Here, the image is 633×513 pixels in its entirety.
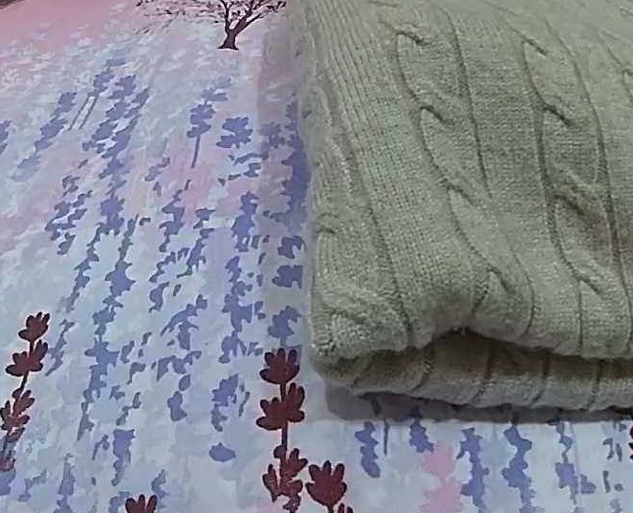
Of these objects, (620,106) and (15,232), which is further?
(15,232)

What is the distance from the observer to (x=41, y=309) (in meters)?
0.15

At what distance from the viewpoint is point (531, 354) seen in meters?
0.12

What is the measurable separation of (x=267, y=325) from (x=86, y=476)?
0.06 meters

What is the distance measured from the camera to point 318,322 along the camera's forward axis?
0.11 metres

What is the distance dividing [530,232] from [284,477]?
0.07 metres

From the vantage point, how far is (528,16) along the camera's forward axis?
14.8cm

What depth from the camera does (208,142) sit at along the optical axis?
0.19 meters

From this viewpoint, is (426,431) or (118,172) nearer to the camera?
(426,431)

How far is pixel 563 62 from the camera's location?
0.13 metres

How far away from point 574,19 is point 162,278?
5.60 inches

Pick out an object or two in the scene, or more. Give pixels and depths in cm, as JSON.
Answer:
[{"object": "sweater", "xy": [609, 189], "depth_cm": 12.1}, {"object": "flowered bedsheet", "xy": [7, 342], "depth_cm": 14.1}]

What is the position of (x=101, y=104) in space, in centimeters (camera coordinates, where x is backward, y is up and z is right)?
(-20.5, 5.9, -7.7)

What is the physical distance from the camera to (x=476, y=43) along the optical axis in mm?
133

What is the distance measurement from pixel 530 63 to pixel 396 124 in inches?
1.50

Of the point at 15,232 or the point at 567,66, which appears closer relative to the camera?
the point at 567,66

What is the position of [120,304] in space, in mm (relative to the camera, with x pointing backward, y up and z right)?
(-149, -11, -51)

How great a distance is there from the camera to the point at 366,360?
117mm
